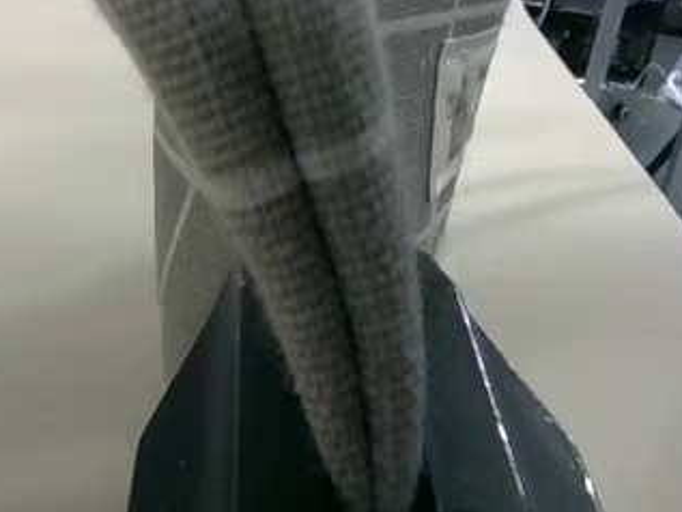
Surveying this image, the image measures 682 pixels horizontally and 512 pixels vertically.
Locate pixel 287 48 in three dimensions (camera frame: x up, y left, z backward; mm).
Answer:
(15, 4, -59)

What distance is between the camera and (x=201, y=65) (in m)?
0.058

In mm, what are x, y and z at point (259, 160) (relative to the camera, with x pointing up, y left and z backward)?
(7, 6, -59)

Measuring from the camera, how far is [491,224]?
30.0 cm

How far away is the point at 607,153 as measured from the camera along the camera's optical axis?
0.380m

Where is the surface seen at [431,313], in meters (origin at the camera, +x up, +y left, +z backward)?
(-0.005, -0.008, -0.076)

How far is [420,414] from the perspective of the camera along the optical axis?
0.063 metres

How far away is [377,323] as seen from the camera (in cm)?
6.1

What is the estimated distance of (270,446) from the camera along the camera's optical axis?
0.061 metres

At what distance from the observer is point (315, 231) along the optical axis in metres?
0.060

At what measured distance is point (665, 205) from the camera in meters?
0.338

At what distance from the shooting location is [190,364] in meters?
0.073
